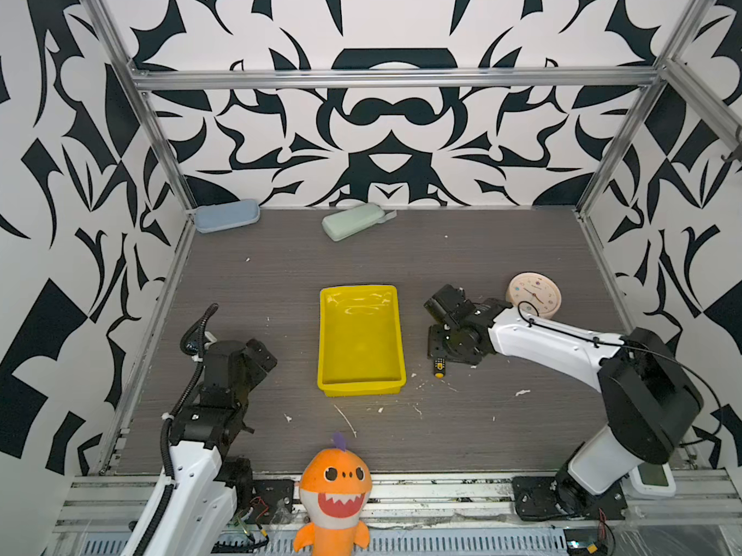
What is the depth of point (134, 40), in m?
0.896
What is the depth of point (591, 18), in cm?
86.8
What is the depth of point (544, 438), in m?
0.823
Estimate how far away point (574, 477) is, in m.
0.645
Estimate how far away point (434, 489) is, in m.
0.774
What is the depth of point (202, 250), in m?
1.173
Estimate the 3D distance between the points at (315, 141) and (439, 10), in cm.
43.3
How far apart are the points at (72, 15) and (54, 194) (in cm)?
35.5
